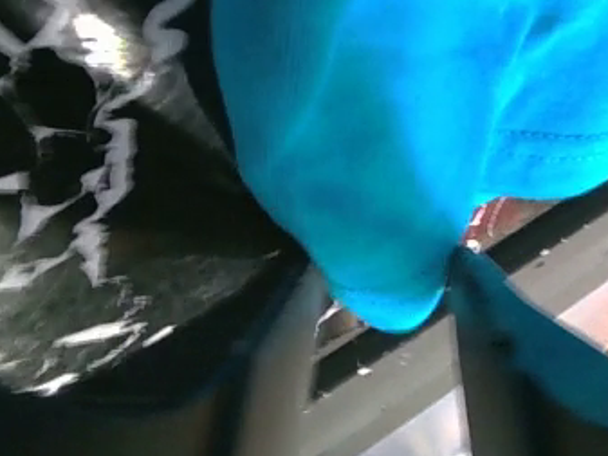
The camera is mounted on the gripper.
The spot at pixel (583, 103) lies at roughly 134 millimeters from the camera.
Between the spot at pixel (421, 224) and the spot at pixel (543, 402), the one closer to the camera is the spot at pixel (543, 402).
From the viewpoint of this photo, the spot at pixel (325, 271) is 136 millimeters away.
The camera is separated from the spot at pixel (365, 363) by 250 millimeters.
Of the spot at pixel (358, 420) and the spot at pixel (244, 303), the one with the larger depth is the spot at pixel (358, 420).
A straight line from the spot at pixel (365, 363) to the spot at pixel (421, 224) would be 134 millimeters long.
